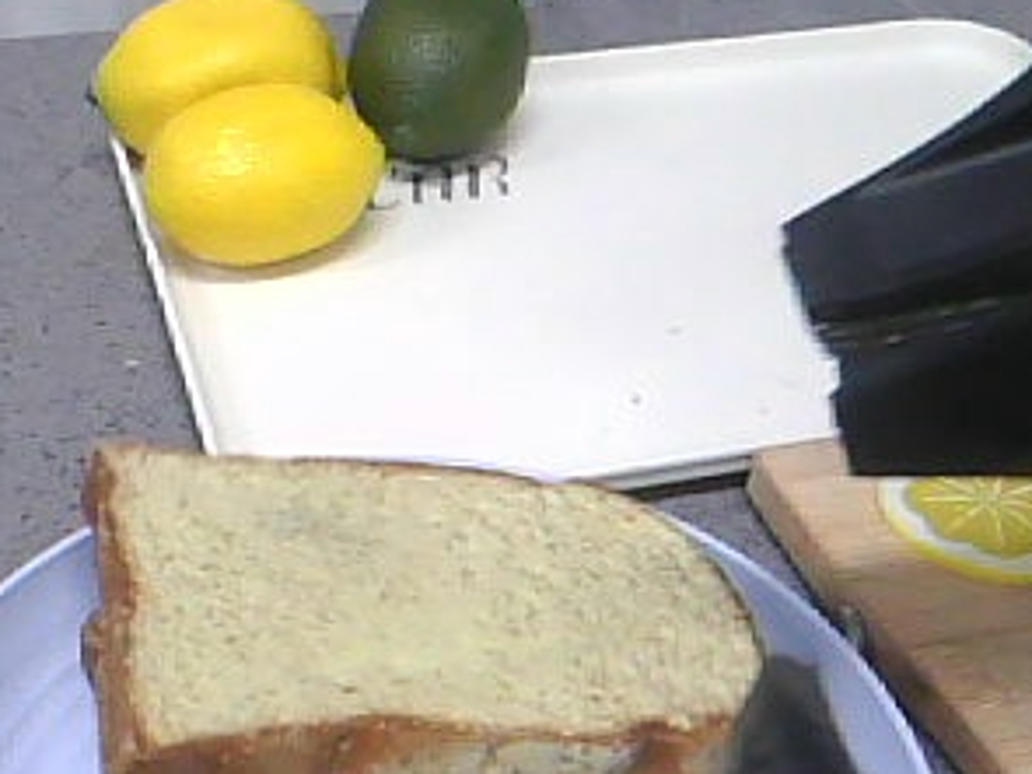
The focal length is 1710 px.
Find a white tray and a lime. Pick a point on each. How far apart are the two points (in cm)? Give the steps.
White tray: at (568, 306), depth ≈ 56.6 cm
Lime: at (442, 40), depth ≈ 60.3 cm
Gap across the image ≈ 10.5 cm
Depth gap = 60.3 - 56.6 = 3.7 cm
Distance = √(gap across the image² + depth gap²) = √(10.5² + 3.7²) = 11.1 cm
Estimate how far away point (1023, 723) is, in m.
0.396
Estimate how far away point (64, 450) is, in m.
0.500
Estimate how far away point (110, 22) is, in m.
0.742
